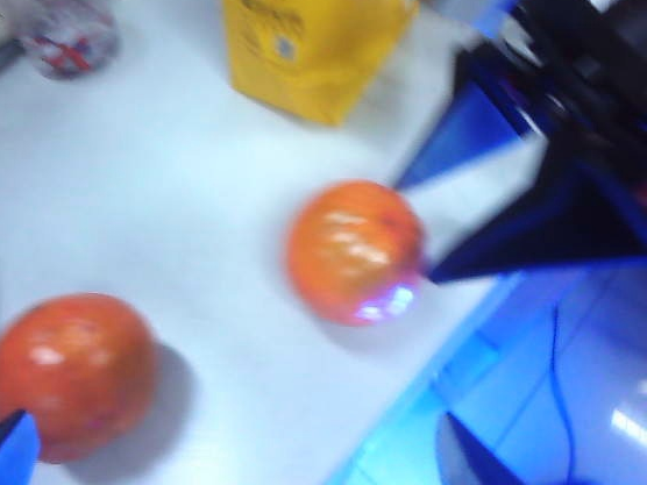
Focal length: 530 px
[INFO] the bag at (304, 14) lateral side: Right.
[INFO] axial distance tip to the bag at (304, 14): 0.26 metres.
